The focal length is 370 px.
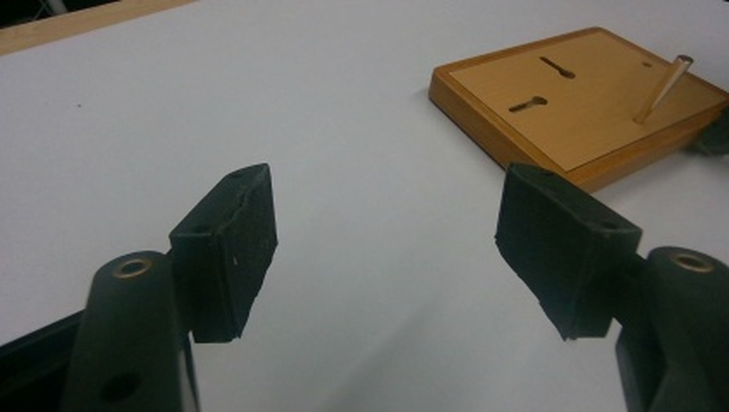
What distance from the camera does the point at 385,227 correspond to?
0.19 metres

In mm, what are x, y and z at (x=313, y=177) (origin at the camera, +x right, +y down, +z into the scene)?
(-29, -16, 214)

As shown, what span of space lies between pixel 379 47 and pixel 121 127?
0.21 m

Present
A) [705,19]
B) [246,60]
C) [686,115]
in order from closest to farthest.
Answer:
[686,115] → [246,60] → [705,19]

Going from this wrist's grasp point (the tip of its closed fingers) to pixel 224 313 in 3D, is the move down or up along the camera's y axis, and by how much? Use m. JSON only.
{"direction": "down", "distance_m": 0.027}

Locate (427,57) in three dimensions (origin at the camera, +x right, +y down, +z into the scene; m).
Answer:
(0.053, -0.126, 0.314)

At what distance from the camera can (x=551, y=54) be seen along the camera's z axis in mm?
285

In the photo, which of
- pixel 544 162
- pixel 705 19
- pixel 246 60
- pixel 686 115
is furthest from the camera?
pixel 705 19

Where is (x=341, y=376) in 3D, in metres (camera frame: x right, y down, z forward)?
(-0.009, 0.066, 0.145)

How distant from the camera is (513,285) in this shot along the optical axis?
17.5cm

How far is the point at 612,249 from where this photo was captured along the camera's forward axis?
0.07 metres

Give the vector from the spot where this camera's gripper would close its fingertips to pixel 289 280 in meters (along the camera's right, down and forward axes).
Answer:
(-0.039, 0.039, 0.063)

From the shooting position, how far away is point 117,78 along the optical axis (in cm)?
26.9

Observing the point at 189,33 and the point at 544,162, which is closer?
the point at 544,162

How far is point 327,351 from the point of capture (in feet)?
0.49

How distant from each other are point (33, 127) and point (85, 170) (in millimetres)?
59

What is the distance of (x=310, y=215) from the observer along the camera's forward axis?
0.643ft

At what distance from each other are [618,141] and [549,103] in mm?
47

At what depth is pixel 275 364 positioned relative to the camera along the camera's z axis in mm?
146

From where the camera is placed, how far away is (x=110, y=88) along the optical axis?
0.854ft

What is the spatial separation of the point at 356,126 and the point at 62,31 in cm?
27.2

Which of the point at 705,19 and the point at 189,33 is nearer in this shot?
the point at 189,33

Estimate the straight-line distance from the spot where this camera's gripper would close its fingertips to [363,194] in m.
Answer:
0.10

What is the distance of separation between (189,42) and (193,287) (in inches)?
11.84

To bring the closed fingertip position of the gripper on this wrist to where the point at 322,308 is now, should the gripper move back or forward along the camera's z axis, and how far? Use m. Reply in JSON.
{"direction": "forward", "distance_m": 0.055}

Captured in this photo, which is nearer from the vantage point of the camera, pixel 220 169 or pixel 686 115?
pixel 220 169

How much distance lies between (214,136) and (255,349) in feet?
0.46
